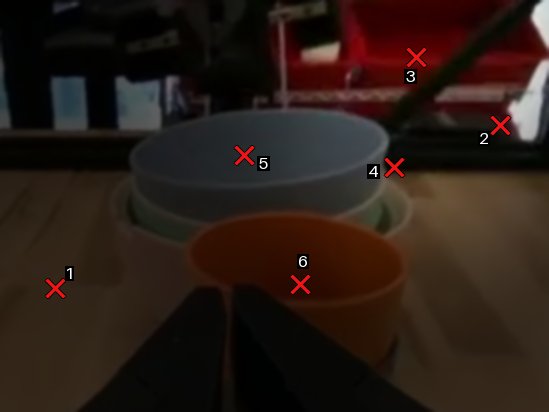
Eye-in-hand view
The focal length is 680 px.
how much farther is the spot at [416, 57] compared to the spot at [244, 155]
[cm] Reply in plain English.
160.9 cm.

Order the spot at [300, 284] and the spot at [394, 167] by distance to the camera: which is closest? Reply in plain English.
The spot at [300, 284] is closer.

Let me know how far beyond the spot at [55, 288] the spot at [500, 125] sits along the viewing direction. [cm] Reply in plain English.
Estimated 38.0 cm.

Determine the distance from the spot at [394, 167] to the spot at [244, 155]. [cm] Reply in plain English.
Straight line: 35.2 cm.

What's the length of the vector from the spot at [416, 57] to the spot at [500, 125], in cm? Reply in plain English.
The distance is about 125.4 cm.

